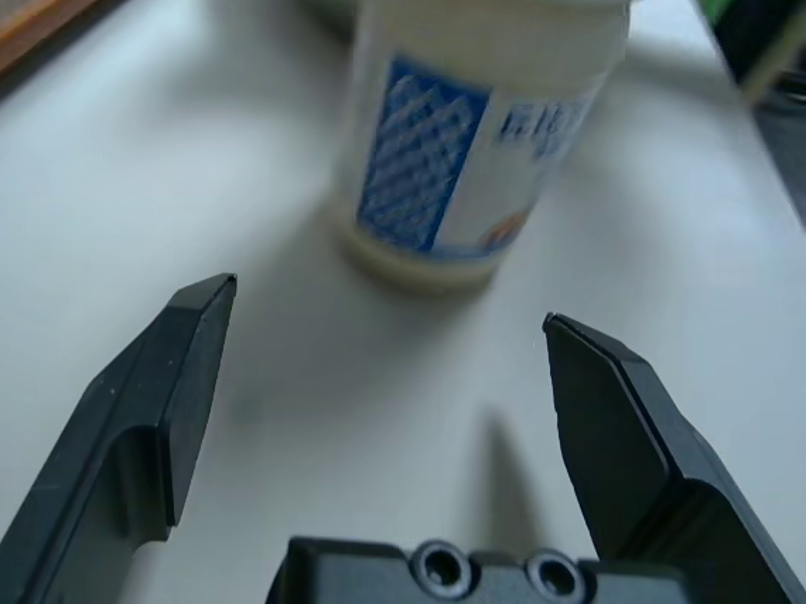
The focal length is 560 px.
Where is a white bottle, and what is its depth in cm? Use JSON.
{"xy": [492, 27], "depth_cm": 10.2}
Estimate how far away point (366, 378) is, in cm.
13.5
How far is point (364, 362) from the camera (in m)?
0.138
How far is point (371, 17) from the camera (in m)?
0.118
